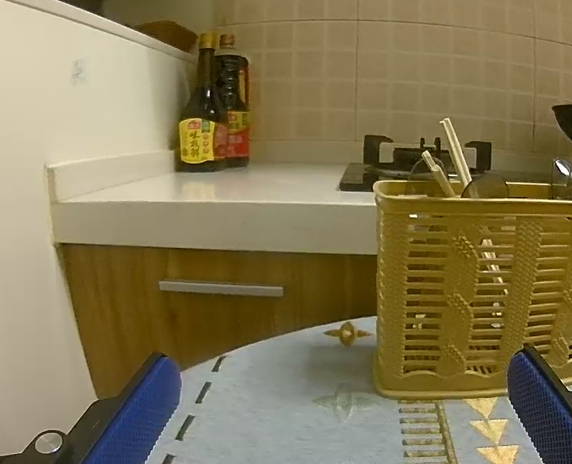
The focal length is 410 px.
How far away from the viewer does the spot at [80, 383] sit? Tell me briefly.
Depth: 498 mm.
The spot at [283, 257] is how far from the camera? Tell me briefly.
Approximately 422 mm.
What's the camera depth reading for the spot at [502, 297]? Answer in a sentence.
The camera is 238 mm from the spot at [502, 297].
How far from the camera would you say the spot at [376, 454] is? Answer in a sentence.
It's 220 mm away.
Depth estimate for the spot at [298, 285], please. Answer in a sentence.
The camera is 427 mm from the spot at [298, 285].
Please tell me whether the spot at [60, 230] or the spot at [344, 93] is farther from the camera. Answer in a sentence.
The spot at [344, 93] is farther.
Estimate the true distance between the spot at [60, 230] and the spot at [298, 285]. Tell me briefly.
approx 305 mm
